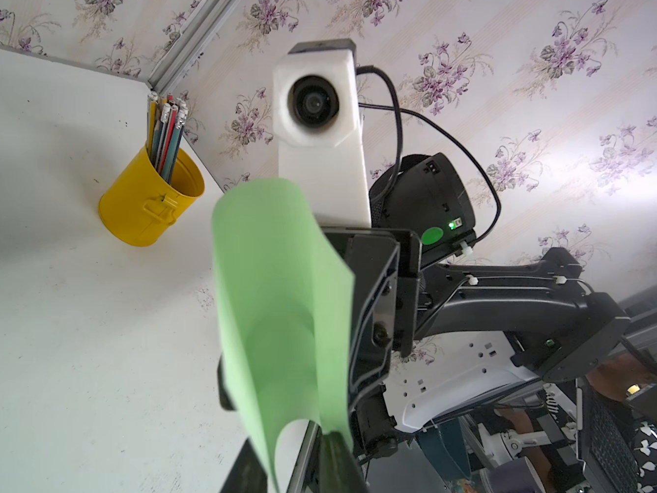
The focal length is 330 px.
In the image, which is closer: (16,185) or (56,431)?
(56,431)

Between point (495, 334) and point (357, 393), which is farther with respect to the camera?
point (495, 334)

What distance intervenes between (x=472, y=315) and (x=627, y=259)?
670 millimetres

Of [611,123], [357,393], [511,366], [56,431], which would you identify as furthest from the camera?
[611,123]

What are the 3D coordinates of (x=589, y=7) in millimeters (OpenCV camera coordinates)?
(474, -408, 672)

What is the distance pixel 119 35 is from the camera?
2.018 ft

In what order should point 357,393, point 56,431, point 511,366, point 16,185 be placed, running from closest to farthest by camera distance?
point 357,393, point 56,431, point 16,185, point 511,366

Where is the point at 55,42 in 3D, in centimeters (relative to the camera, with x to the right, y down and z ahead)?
(-46.5, -32.4, 52.8)

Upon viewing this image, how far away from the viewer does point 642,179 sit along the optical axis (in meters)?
0.735

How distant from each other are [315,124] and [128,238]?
1.288ft

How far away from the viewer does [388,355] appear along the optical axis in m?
0.131

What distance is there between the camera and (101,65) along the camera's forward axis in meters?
0.632

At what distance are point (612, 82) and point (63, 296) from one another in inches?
38.06

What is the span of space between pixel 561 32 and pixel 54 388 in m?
0.949

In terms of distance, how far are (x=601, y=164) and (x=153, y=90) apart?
1.002 metres

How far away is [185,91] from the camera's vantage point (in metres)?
0.798

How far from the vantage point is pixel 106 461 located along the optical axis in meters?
0.285

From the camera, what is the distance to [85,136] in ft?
1.579

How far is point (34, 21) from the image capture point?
0.479 meters

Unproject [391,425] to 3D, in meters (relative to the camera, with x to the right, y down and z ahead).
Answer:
(0.093, 0.255, 0.503)

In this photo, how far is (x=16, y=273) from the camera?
0.304m

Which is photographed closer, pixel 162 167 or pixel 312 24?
pixel 162 167

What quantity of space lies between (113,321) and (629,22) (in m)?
0.970
